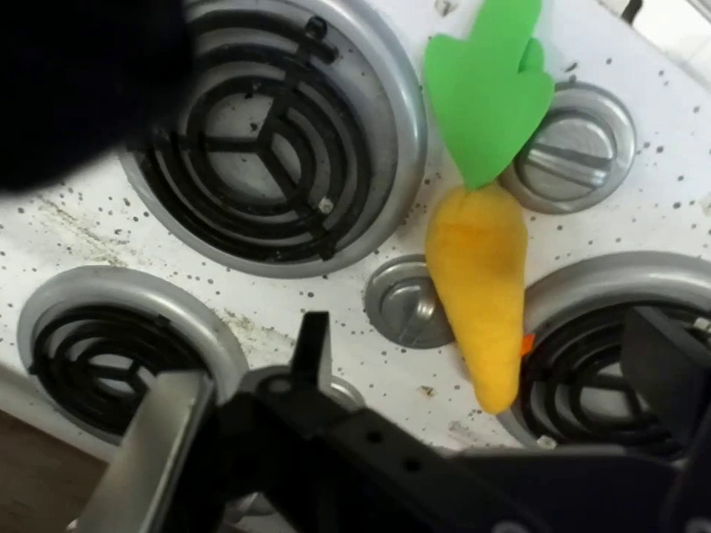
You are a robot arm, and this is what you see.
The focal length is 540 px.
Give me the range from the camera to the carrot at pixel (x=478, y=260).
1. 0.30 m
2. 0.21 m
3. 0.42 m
2. 0.21 m

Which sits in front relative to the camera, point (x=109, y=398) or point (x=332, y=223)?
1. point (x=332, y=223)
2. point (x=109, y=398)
1. point (x=332, y=223)

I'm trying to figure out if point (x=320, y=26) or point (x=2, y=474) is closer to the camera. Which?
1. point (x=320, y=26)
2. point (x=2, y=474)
1. point (x=320, y=26)

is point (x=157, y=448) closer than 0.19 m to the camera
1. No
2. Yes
2. Yes

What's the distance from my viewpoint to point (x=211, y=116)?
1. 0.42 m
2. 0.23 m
2. 0.23 m

